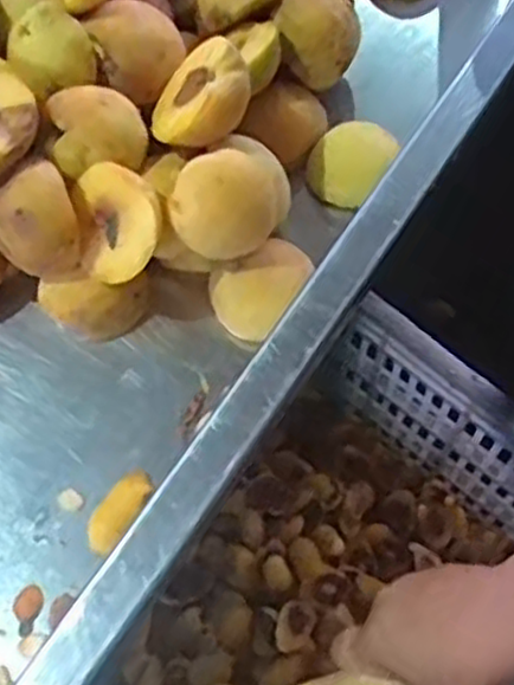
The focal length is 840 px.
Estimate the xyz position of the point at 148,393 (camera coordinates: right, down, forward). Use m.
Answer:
(-0.058, 0.027, 0.471)

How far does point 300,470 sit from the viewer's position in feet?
2.56

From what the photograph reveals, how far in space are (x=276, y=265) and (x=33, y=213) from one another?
12.8 cm

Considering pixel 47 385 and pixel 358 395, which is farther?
pixel 358 395

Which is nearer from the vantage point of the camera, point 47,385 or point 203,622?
point 47,385

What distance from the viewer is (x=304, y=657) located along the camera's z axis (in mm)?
677

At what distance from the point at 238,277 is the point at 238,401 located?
0.08m

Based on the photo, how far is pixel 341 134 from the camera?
51.4 centimetres

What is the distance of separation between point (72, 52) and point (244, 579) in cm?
44.0

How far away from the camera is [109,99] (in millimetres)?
451

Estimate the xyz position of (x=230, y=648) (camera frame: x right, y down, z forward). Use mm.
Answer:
(-19, 240, 678)

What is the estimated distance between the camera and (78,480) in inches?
17.75

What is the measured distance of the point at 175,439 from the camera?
18.22 inches

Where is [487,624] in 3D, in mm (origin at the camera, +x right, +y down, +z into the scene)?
(109, 133, 395)

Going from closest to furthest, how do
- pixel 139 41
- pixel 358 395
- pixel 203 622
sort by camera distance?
pixel 139 41 < pixel 203 622 < pixel 358 395

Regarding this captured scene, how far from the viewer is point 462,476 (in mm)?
740

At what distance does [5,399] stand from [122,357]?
6.6 cm

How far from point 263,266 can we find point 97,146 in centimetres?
10.7

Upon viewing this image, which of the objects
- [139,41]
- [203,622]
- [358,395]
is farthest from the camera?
[358,395]

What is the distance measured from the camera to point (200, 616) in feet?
2.25

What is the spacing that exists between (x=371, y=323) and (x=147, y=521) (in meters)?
0.31

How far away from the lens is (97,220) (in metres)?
0.45
